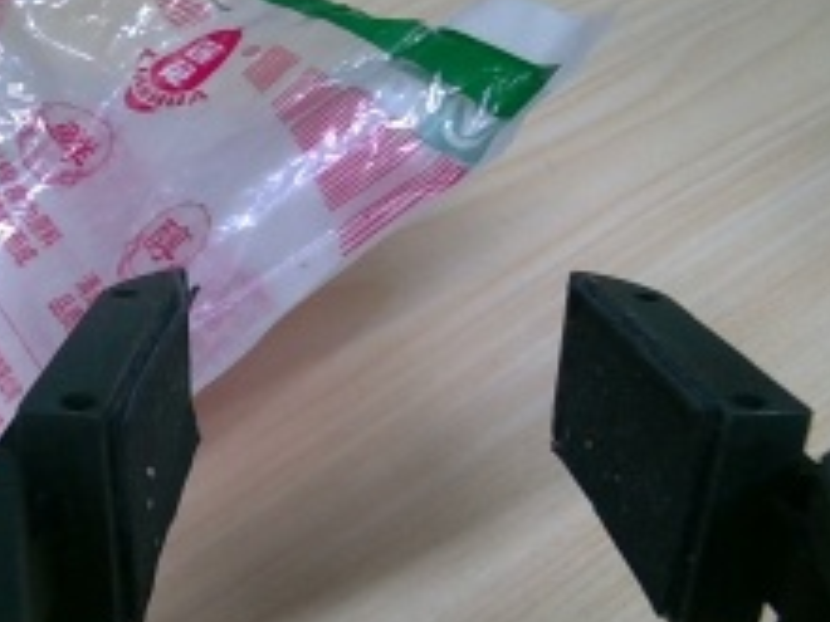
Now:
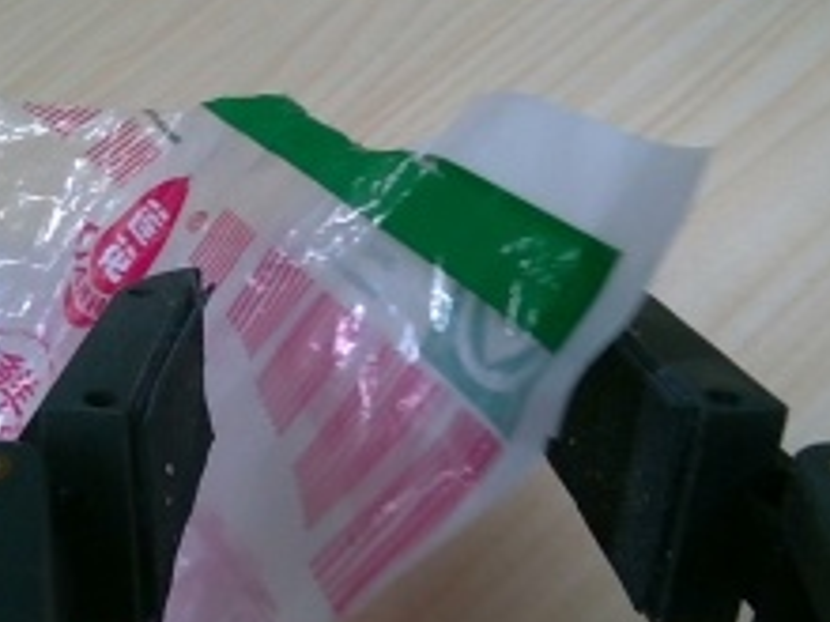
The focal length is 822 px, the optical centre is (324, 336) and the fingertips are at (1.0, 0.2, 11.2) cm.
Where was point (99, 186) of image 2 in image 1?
[162, 27]
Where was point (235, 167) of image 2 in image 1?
[282, 24]
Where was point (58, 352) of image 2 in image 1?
[120, 130]
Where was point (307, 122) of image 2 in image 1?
[338, 6]
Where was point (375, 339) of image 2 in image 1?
[386, 115]
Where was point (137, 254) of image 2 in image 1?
[196, 69]
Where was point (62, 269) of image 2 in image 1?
[124, 76]
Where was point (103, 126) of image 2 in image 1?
out of view
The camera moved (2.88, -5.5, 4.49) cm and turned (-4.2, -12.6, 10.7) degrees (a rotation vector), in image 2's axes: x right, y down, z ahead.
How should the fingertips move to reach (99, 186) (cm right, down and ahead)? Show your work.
Same point in image 1: (162, 27)
Lens distortion: small
With the camera's turn undone = (162, 27) rotated by (4.2, 12.6, -10.7) degrees = (282, -15)
Disparity in y = -15 − 186 = -201 px
Pixels from centre = -15 − 336 = -351 px
Depth = (focal length × move down − pixels from centre × move ahead) / disparity = (822 × (-5.5) − (-351) × 4.49) / (-201) = (-4521 − (-1575.99)) / (-201) = -2945.01 / (-201) = 14.7 cm
Right of the camera = (x − centre x) × depth / focal length = (99 − 324) × 14.7 / 822 = -4.0 cm
Down from the camera = (y − centre y) × depth / focal length = (186 − 336) × 14.7 / 822 = -2.7 cm
From the fingertips = (right, down, depth) − fingertips = (-4.0, -2.7, 14.7) − (1.0, 0.2, 11.2) = (-5.0, -2.9, 3.5) cm
Would closing now pinch that exact spot? no
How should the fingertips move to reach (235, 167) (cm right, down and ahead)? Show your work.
Same point in image 1: (282, 24)
Lens distortion: small
With the camera's turn undone = (282, 24) rotated by (4.2, 12.6, -10.7) degrees = (399, -52)
Disparity in y = -52 − 167 = -219 px
Pixels from centre = -52 − 336 = -388 px
Depth = (focal length × move down − pixels from centre × move ahead) / disparity = (822 × (-5.5) − (-388) × 4.49) / (-219) = (-4521 − (-1742.12)) / (-219) = -2778.88 / (-219) = 12.7 cm
Right of the camera = (x − centre x) × depth / focal length = (235 − 324) × 12.7 / 822 = -1.4 cm
Down from the camera = (y − centre y) × depth / focal length = (167 − 336) × 12.7 / 822 = -2.6 cm
From the fingertips = (right, down, depth) − fingertips = (-1.4, -2.6, 12.7) − (1.0, 0.2, 11.2) = (-2.4, -2.8, 1.5) cm
Would closing now pinch that exact spot? no
